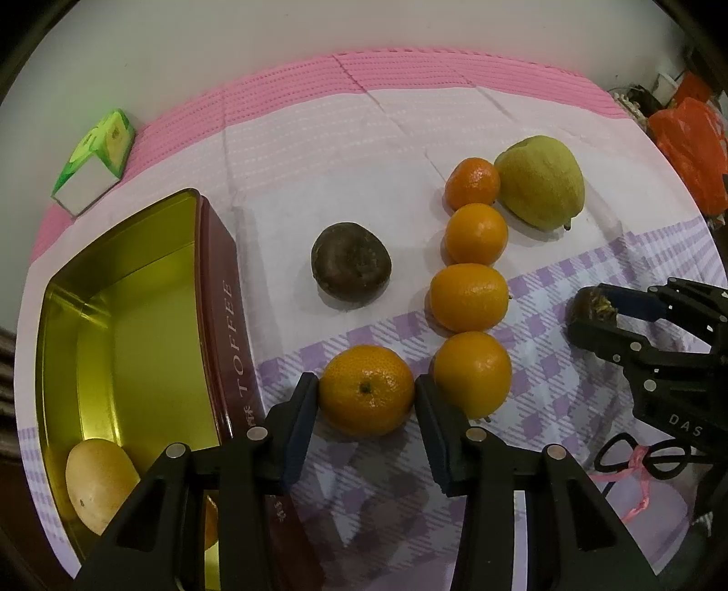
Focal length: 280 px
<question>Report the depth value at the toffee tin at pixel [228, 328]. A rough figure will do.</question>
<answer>12cm.</answer>
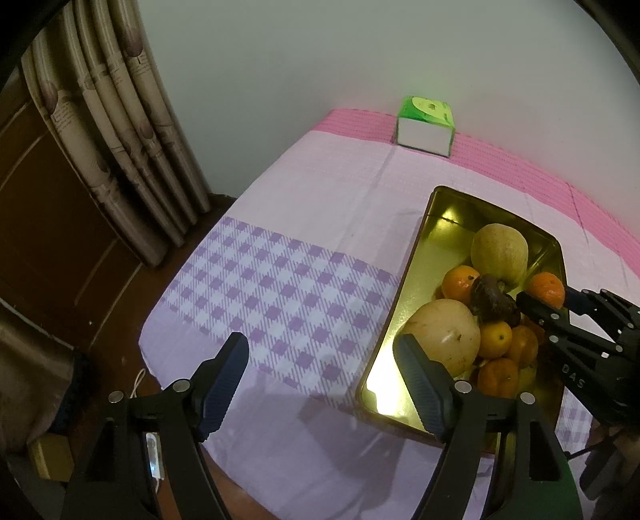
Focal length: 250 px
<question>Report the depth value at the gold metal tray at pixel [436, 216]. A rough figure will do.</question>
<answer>27cm.</answer>
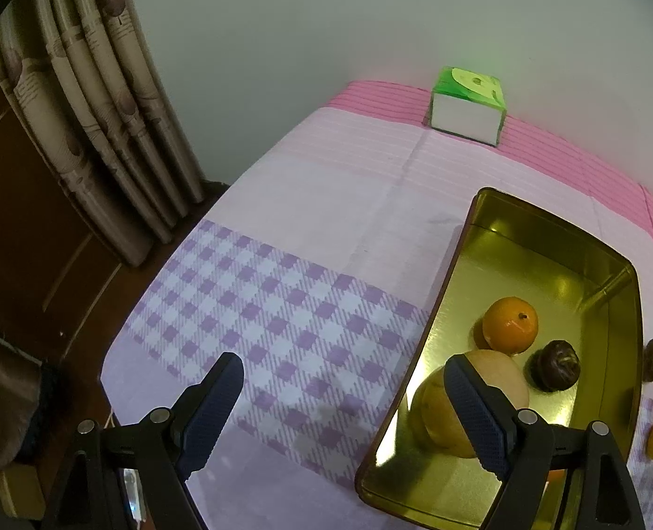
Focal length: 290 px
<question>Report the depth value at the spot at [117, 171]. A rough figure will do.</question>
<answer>65cm.</answer>
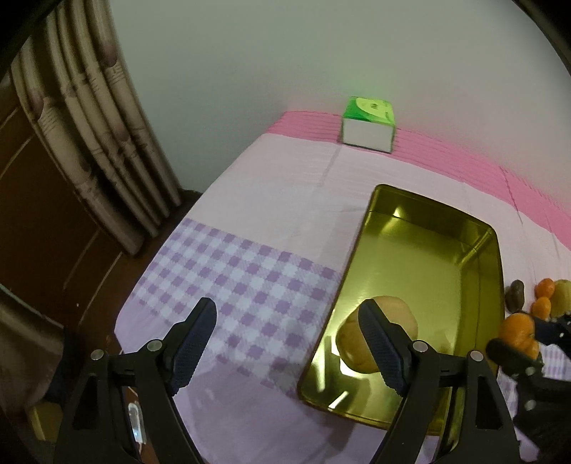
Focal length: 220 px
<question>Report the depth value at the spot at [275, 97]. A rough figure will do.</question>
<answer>47cm.</answer>
